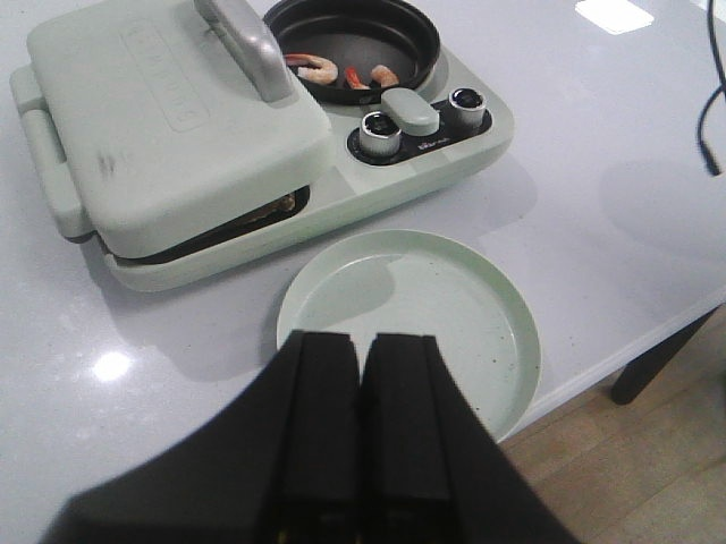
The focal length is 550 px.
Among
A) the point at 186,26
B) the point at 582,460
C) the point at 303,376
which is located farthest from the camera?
the point at 582,460

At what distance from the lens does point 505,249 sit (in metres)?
0.472

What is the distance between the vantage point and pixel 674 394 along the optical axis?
123.1 centimetres

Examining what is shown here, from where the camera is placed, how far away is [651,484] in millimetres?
1116

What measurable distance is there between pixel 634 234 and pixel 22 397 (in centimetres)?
49.1

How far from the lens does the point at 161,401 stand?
37.1 cm

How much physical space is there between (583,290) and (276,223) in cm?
25.2

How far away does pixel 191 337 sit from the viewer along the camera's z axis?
1.312ft

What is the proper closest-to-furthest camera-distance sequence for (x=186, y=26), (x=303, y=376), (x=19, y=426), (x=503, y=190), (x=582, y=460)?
(x=303, y=376) < (x=19, y=426) < (x=186, y=26) < (x=503, y=190) < (x=582, y=460)

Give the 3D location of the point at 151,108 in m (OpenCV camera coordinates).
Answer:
(-0.146, -0.095, 0.384)

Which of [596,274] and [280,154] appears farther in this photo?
[596,274]

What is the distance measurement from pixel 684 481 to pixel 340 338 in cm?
128.7

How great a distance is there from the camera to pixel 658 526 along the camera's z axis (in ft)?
3.514

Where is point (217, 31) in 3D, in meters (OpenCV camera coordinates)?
(-0.113, -0.166, 0.430)

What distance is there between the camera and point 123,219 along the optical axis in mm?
335

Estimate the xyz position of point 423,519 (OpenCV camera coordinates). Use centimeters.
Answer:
(0.8, 3.4, 7.1)

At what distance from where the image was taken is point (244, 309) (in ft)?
1.365

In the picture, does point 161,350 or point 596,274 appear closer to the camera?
point 161,350

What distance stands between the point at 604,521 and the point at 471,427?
1183mm

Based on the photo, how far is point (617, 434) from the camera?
1170mm

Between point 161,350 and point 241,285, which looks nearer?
point 161,350

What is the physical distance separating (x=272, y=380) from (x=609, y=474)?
1.223 m

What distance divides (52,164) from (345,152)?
207 millimetres
